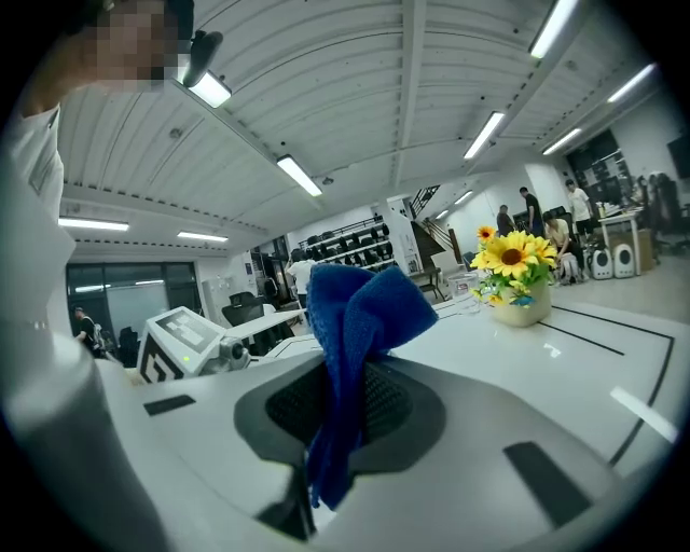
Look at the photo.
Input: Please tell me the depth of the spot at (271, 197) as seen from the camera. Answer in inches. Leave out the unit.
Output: 114.5
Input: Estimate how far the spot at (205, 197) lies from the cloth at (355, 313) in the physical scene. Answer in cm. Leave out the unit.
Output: 337.2
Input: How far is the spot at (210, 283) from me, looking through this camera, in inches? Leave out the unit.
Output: 138.5
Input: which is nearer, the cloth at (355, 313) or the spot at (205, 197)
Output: cloth at (355, 313)
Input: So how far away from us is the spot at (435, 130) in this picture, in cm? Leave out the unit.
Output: 195.8
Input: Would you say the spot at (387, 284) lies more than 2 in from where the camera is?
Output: yes
